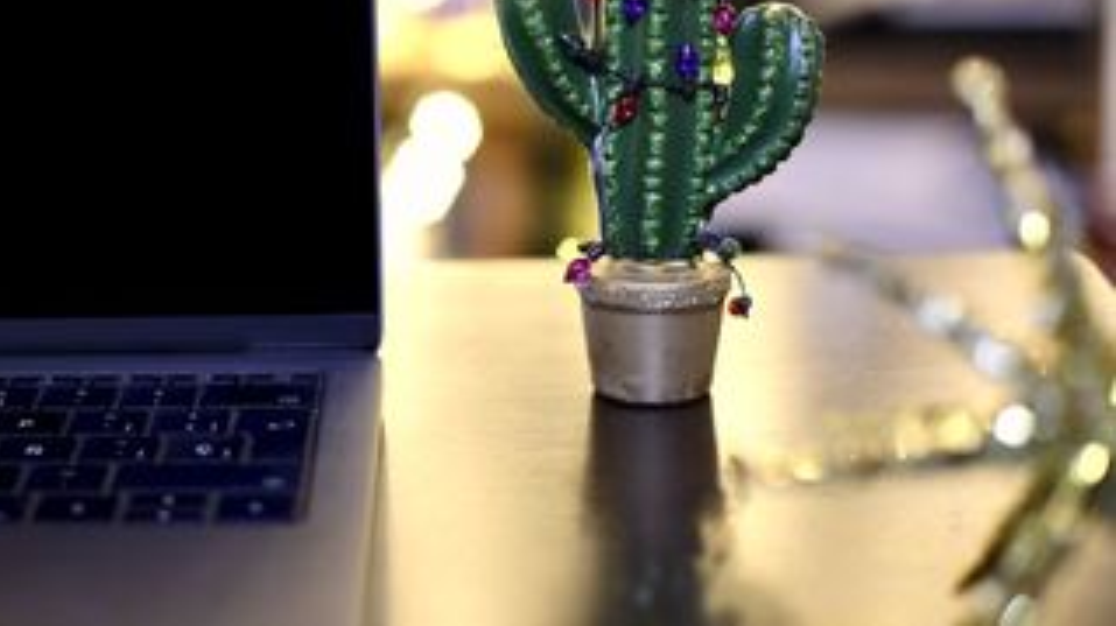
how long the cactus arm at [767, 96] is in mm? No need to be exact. 58 millimetres.
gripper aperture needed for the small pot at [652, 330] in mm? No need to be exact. 39 millimetres.
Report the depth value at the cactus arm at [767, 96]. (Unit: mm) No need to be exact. 922 millimetres.
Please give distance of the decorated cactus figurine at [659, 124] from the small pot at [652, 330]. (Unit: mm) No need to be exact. 54 millimetres.
